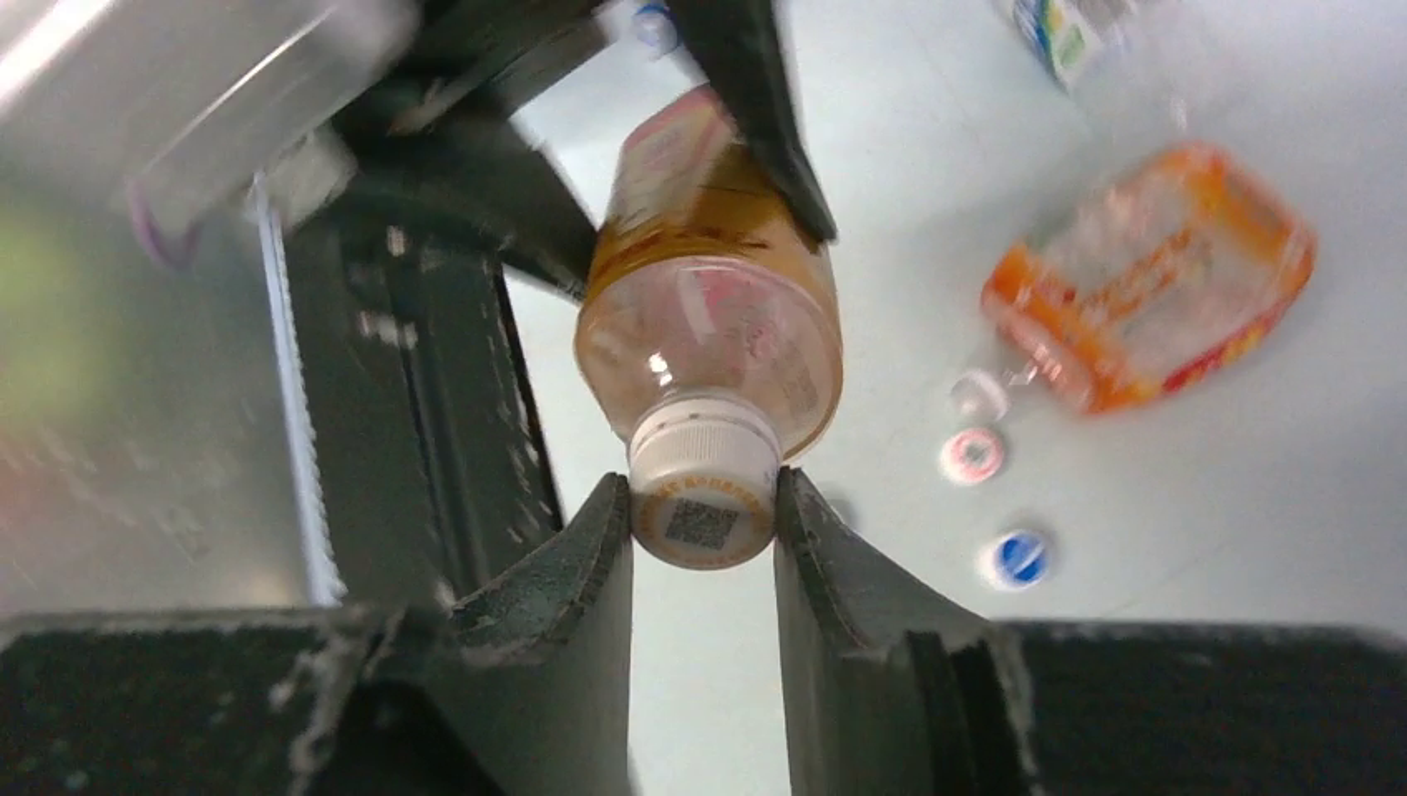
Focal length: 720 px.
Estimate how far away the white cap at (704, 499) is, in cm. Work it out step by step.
Actual size: about 3.2 cm
Opposite edges: (704, 398), (704, 567)
Apparent size = 567 - 398 = 169 px
Depth = focal length * actual size / apparent size = 720 * 3.2 / 169 = 13.6 cm
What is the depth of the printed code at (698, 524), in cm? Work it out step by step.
Actual size: about 1.1 cm
Opposite edges: (671, 518), (731, 532)
Apparent size = sqrt((731 - 671)^2 + (532 - 518)^2) = 62 px
Depth = focal length * actual size / apparent size = 720 * 1.1 / 62 = 12.8 cm
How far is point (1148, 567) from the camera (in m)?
0.380
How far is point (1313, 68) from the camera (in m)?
0.469
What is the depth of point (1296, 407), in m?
0.404
